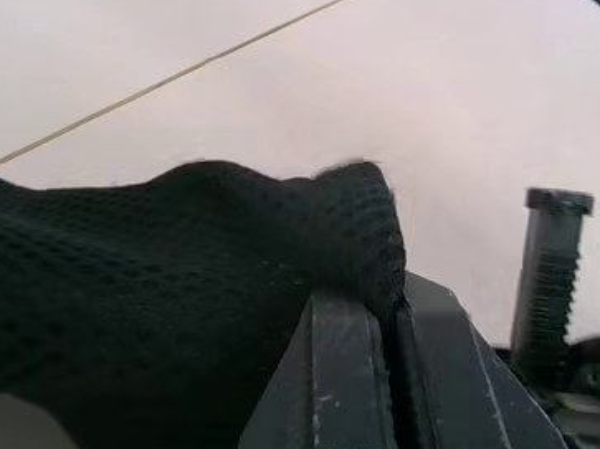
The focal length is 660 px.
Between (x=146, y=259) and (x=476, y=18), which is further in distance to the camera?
(x=476, y=18)

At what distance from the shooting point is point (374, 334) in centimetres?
7.5

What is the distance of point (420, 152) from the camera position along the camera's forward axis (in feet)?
0.880

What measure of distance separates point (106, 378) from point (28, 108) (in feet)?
0.413

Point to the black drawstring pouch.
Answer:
[32,309]

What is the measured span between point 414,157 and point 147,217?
0.537ft

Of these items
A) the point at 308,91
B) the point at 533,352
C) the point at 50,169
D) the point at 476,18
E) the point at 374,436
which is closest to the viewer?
the point at 374,436

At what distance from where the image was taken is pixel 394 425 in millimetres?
64

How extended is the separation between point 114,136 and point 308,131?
0.244ft

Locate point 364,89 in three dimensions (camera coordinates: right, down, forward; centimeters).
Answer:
(2.7, -5.7, 27.8)

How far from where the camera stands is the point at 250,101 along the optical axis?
241 millimetres

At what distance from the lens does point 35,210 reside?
12.5 cm

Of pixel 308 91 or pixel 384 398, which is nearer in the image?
pixel 384 398

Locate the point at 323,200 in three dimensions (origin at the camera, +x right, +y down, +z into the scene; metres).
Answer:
(0.004, -0.004, 0.103)

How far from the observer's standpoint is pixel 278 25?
27.9 centimetres

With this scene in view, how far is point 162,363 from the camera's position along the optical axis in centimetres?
9.4

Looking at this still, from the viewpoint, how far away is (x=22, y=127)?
0.189m
